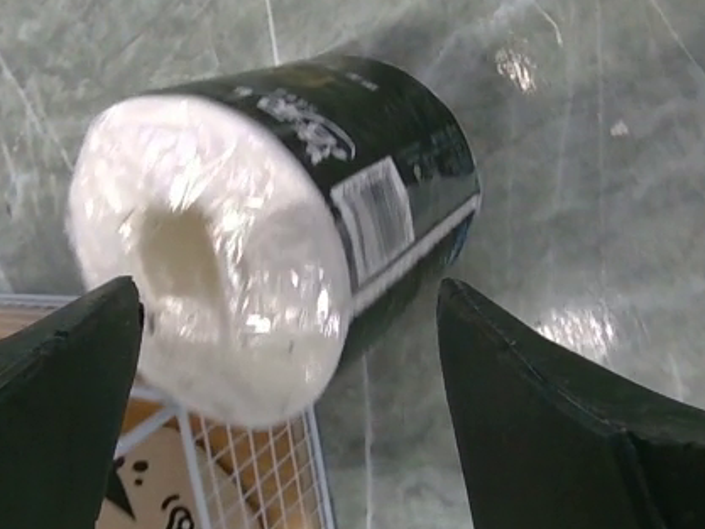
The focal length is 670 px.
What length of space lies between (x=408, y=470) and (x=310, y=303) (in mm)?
167

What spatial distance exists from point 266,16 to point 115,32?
87 mm

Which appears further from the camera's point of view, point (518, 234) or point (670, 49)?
point (518, 234)

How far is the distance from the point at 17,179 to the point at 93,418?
30.7cm

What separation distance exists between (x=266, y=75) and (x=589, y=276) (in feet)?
0.437

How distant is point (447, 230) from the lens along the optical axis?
0.223m

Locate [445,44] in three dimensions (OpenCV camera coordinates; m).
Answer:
(0.033, -0.079, 0.235)

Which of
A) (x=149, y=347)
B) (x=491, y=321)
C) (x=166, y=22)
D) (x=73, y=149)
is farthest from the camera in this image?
(x=73, y=149)

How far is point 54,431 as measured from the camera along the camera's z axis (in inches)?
3.87

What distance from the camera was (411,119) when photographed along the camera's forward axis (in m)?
0.214

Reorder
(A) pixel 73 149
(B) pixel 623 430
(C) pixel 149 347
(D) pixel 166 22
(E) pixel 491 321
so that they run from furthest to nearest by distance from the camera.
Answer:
(A) pixel 73 149, (D) pixel 166 22, (C) pixel 149 347, (E) pixel 491 321, (B) pixel 623 430

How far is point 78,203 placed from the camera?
0.641 ft

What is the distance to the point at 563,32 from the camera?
0.708 ft

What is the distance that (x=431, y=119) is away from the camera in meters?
0.226

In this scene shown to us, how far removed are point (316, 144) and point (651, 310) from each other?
137 mm

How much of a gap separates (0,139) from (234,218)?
272 millimetres

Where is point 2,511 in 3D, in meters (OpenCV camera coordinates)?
(-0.044, 0.031, 0.083)

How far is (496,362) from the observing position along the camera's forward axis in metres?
0.102

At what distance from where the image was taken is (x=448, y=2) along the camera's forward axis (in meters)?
0.229

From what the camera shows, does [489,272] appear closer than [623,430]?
No

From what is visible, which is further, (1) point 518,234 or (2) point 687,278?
(1) point 518,234

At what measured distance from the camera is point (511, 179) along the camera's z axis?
0.241 m

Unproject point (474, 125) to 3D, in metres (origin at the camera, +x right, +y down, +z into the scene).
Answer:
(0.044, -0.050, 0.240)
